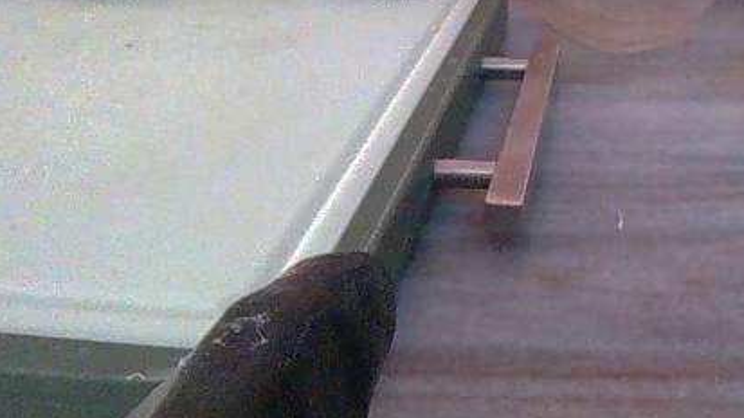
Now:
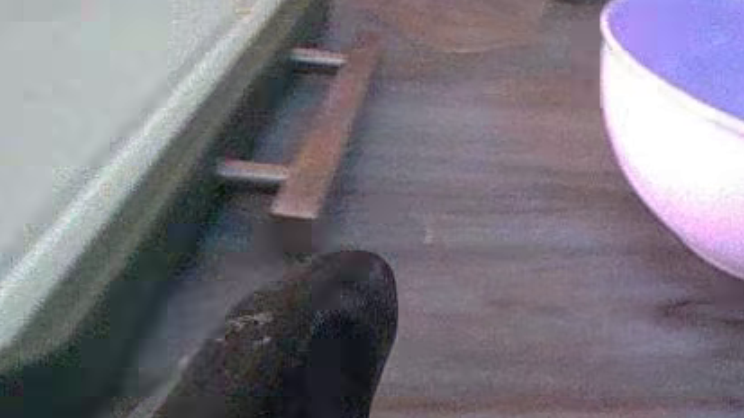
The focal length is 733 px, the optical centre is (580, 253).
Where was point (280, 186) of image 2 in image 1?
[490, 180]
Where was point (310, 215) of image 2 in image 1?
[519, 203]
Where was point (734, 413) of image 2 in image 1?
out of view
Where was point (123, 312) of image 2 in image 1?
hidden
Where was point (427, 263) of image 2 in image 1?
[622, 247]
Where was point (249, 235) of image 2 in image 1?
[465, 224]
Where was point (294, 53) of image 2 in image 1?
[484, 62]
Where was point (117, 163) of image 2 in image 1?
[354, 165]
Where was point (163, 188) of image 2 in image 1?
[392, 185]
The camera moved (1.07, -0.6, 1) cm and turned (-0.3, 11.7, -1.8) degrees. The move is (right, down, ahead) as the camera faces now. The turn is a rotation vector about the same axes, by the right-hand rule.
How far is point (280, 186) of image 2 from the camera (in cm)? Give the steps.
Match in image 1: (490, 180)
Lens distortion: small
Without the rotation = (490, 180) rotated by (0.3, -11.7, 1.8) degrees = (334, 167)
Disparity in x = 334 - 280 = 54 px
Pixels from centre = 334 - 580 = -246 px
Depth = (focal length · move right - pixels from centre · move ahead) / disparity = (733 · 1.07 - (-246) · 1) / 54 = (784.31 - (-246)) / 54 = 1030.31 / 54 = 19.1 cm
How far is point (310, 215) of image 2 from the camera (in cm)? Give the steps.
Match in image 1: (519, 203)
Lens distortion: small
Without the rotation = (519, 203) rotated by (0.3, -11.7, 1.8) degrees = (365, 193)
Disparity in x = 365 - 310 = 55 px
Pixels from centre = 365 - 580 = -215 px
Depth = (focal length · move right - pixels from centre · move ahead) / disparity = (733 · 1.07 - (-215) · 1) / 55 = (784.31 - (-215)) / 55 = 999.31 / 55 = 18.2 cm
